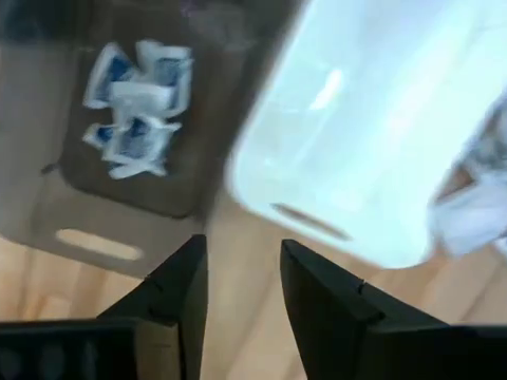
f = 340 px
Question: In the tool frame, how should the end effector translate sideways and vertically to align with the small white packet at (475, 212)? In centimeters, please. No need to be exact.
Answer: Move the gripper 24 centimetres right and 8 centimetres down.

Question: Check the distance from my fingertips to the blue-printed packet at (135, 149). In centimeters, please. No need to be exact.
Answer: About 19 centimetres from the blue-printed packet at (135, 149).

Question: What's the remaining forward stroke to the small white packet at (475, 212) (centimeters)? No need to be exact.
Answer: Something like 21 centimetres.

